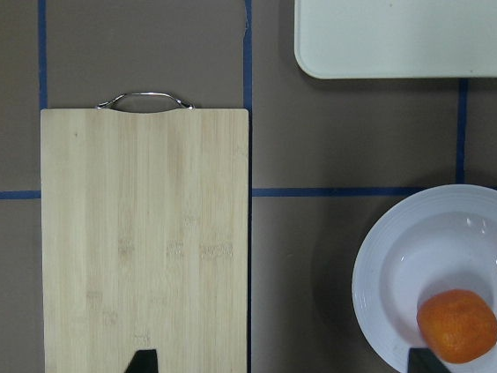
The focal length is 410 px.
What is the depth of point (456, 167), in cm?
45.4
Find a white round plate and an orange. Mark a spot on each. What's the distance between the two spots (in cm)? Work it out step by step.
White round plate: pixel (451, 237), depth ≈ 45.5 cm
Orange: pixel (459, 328), depth ≈ 40.0 cm
Gap in the image plane ≈ 8.8 cm
Depth gap = 45.5 - 40.0 = 5.5 cm
Straight-line distance = √(gap in the image plane² + depth gap²) = √(8.8² + 5.5²) = 10.4 cm
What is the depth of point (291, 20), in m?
0.447
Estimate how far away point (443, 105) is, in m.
0.448
